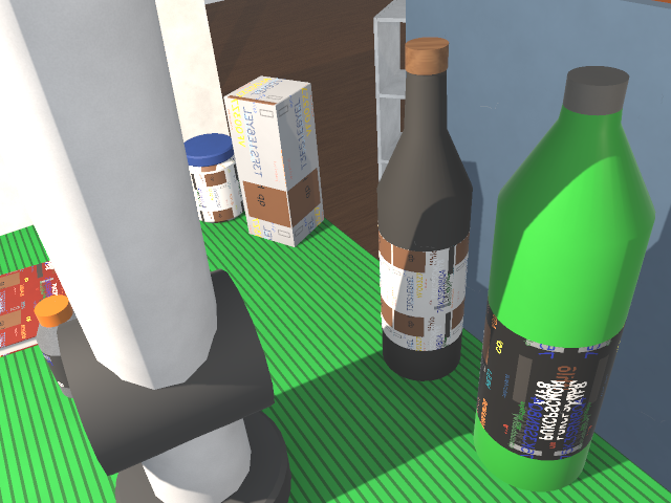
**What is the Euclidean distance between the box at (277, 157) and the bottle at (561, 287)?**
16.1 inches

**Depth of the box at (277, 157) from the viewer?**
26.8 inches

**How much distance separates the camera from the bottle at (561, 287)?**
13.6 inches

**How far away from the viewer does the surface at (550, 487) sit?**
18.1 inches

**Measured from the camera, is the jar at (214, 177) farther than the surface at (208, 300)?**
Yes

